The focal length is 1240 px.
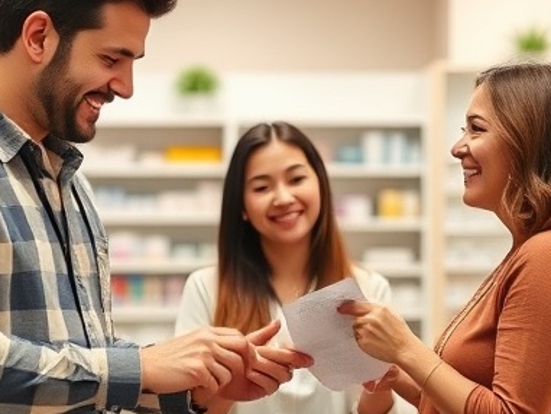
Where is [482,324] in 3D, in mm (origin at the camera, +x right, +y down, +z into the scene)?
(380, 217, 2293)

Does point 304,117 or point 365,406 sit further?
point 304,117

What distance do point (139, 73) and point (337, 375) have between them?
636cm

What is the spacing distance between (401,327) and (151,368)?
0.62 m

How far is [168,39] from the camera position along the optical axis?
8998 millimetres

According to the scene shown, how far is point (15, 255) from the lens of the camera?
1.86m

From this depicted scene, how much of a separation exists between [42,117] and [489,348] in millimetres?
910

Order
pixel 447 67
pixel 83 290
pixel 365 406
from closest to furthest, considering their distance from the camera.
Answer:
pixel 83 290, pixel 365 406, pixel 447 67

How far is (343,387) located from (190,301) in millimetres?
864

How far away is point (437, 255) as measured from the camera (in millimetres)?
7830

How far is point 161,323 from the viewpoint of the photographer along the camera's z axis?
26.4 feet

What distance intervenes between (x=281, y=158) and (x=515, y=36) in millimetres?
5147

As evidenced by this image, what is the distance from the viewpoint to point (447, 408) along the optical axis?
2211 mm

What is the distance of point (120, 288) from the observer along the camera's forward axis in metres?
8.00

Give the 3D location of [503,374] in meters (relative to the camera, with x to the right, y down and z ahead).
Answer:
(0.40, 0.29, 2.17)

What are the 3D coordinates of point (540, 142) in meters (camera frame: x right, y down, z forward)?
(0.49, -0.12, 2.31)

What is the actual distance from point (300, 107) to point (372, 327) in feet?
19.2

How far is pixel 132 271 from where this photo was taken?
8.01 meters

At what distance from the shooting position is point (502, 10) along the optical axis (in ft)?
27.7

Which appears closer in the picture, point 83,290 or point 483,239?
point 83,290

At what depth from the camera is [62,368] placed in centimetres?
178

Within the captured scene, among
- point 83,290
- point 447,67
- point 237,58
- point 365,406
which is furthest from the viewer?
point 237,58

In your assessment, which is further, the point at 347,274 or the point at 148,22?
the point at 347,274
